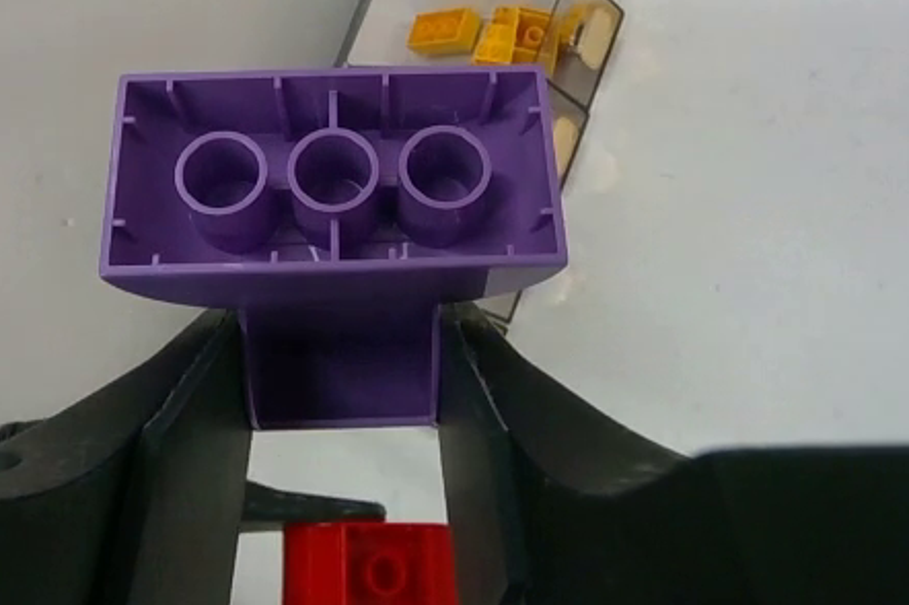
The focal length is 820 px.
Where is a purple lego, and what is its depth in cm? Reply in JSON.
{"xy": [379, 167], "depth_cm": 12.1}
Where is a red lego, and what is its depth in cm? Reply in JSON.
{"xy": [356, 575], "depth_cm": 26.3}
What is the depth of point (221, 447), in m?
0.106
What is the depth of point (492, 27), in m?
0.641
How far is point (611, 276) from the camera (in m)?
0.506
